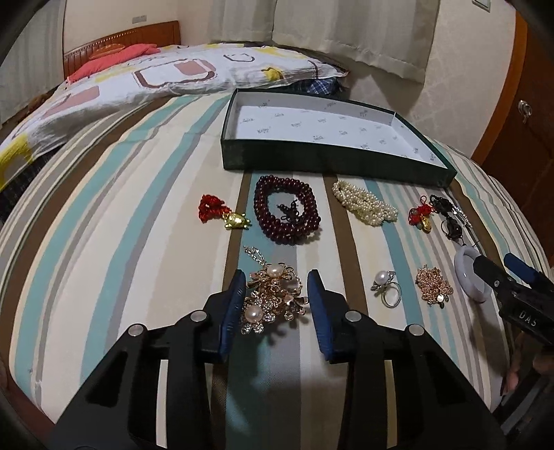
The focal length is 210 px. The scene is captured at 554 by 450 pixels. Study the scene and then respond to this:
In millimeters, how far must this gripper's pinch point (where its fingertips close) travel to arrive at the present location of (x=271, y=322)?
28

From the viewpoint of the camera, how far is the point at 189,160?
0.21 meters

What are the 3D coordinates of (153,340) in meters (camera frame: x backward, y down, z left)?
(-0.062, 0.045, 0.047)

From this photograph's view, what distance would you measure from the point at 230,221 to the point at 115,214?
0.11 meters

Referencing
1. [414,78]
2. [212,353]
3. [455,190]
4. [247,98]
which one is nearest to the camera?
[212,353]

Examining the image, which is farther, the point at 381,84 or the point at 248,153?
the point at 381,84

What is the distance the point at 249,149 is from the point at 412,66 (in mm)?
862

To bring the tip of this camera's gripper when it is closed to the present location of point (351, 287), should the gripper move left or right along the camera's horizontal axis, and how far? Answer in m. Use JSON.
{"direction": "right", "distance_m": 0.053}

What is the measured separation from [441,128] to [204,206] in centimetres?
99.9

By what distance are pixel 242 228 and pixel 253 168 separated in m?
0.07

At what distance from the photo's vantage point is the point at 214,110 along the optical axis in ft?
1.03

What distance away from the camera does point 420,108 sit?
678 millimetres

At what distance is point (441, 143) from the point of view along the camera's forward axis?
47.8 cm

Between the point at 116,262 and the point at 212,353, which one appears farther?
the point at 116,262

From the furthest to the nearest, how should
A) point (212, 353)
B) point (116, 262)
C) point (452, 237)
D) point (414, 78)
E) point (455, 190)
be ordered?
1. point (414, 78)
2. point (455, 190)
3. point (452, 237)
4. point (116, 262)
5. point (212, 353)

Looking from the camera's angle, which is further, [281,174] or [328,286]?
[281,174]

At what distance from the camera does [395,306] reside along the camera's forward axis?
13.0 centimetres

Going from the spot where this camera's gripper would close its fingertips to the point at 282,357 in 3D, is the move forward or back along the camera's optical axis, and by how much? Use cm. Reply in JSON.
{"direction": "back", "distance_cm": 2.6}

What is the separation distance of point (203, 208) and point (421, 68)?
0.98m

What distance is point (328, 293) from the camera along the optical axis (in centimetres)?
9.7

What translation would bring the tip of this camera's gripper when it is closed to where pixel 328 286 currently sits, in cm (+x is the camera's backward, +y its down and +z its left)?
(-0.7, 0.8, -3.5)

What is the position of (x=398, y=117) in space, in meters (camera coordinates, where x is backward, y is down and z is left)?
(-0.348, -0.218, -0.251)

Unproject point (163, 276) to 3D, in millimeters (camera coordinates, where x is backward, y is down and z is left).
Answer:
(-127, 36, 77)

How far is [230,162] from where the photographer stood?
19.9 centimetres

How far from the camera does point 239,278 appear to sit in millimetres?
111

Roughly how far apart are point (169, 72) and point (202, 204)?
1.978ft

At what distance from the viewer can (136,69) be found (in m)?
0.47
